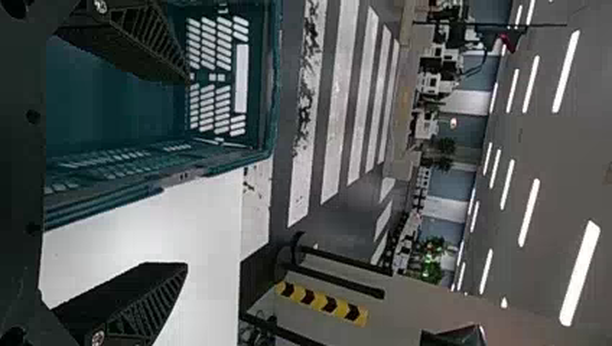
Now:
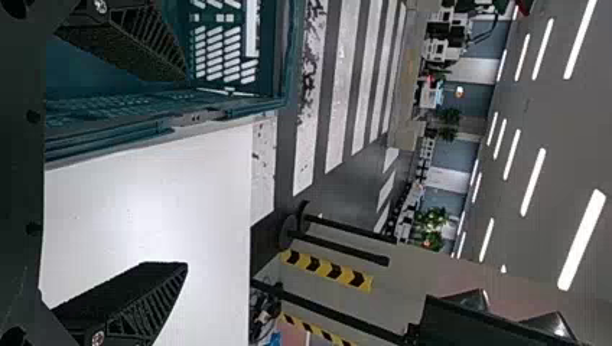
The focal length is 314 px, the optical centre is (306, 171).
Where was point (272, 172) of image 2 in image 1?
[267, 203]
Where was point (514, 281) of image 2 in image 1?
[515, 316]
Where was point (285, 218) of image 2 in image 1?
[279, 250]
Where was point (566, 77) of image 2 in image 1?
[554, 110]
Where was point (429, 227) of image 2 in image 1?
[428, 257]
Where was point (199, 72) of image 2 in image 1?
[193, 124]
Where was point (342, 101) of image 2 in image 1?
[338, 133]
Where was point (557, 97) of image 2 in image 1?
[548, 129]
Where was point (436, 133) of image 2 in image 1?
[432, 162]
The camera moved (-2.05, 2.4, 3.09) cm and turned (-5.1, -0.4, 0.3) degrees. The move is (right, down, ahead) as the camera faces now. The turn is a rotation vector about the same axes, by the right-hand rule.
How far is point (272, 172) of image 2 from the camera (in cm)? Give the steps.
In image 1: (267, 203)
Lens distortion: small
Corrected for the turn = (267, 203) rotated by (5.1, 0.4, -0.3) degrees = (270, 175)
Shift in y = 175 - 172 = 3 px, too small to triangulate
Depth ≈ 229.0 cm
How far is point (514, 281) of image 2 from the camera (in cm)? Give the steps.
In image 1: (515, 316)
Lens distortion: small
Corrected for the turn = (515, 316) rotated by (5.1, 0.4, -0.3) degrees = (511, 283)
Shift in x = 511 - 514 = -3 px, too small to triangulate
Depth ≈ 259.8 cm
